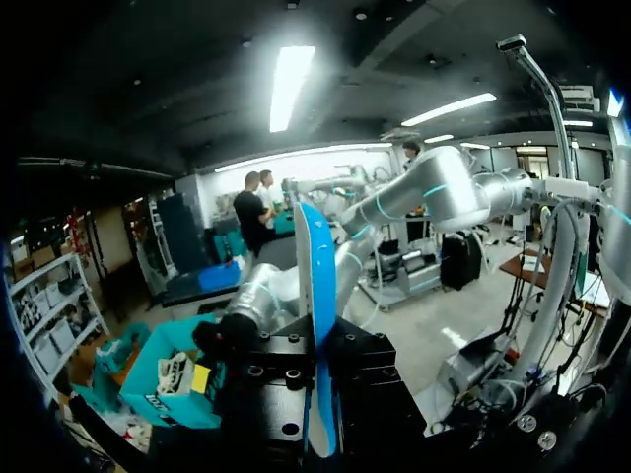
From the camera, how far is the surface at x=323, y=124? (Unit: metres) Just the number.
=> 4.24
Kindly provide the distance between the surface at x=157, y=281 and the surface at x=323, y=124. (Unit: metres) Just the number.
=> 4.87
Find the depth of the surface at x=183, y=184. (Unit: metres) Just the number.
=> 3.91
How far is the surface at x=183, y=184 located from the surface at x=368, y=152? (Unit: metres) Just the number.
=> 4.50
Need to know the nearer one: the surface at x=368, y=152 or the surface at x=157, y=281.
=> surface at x=157, y=281
